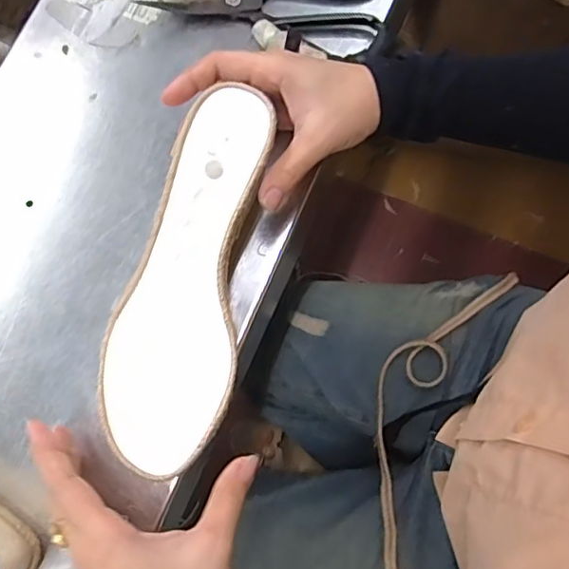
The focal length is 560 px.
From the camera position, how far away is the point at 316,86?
1.129 ft

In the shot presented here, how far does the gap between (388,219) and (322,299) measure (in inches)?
27.35

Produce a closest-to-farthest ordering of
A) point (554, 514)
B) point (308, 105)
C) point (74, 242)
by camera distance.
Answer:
point (554, 514)
point (308, 105)
point (74, 242)

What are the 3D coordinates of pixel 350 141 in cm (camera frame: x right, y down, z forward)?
(4.2, -9.1, 35.5)

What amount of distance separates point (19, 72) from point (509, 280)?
0.478m

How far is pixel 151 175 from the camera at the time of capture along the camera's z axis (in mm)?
409

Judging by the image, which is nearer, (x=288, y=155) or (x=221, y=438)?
(x=288, y=155)

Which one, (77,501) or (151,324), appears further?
(151,324)

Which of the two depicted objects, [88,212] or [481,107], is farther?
[88,212]

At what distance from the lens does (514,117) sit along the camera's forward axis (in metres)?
0.363

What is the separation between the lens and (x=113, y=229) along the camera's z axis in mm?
398

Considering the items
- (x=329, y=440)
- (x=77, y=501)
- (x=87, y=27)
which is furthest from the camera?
(x=329, y=440)

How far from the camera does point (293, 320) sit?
0.581 m

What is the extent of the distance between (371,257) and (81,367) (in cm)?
91.4

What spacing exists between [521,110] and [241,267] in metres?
0.210

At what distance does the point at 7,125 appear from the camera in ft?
1.400

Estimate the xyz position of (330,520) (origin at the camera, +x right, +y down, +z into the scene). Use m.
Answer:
(0.043, 0.224, 0.521)

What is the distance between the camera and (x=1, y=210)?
1.338 feet

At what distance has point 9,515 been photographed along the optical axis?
0.350 metres

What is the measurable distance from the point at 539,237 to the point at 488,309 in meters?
0.796

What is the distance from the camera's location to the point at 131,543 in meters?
0.281

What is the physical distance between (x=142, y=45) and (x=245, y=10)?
0.084 metres

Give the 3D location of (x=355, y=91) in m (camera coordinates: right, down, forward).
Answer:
(0.044, -0.120, 0.349)
